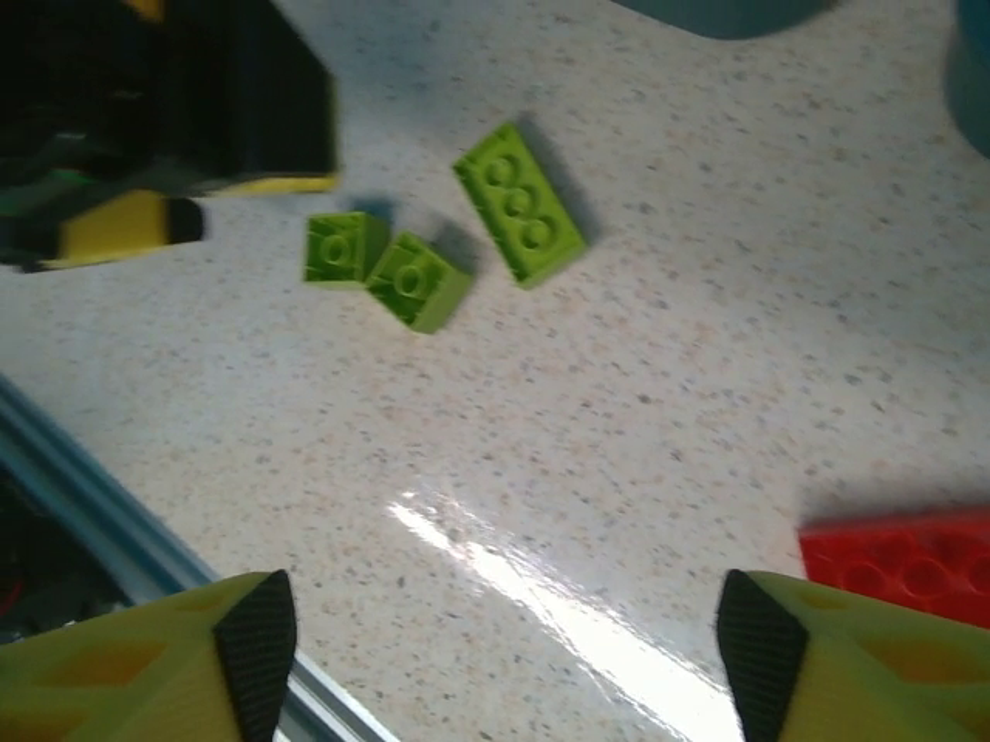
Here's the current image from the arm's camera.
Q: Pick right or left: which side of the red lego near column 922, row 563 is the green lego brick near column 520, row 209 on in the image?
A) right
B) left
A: B
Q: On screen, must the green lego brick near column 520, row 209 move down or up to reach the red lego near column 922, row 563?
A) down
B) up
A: A
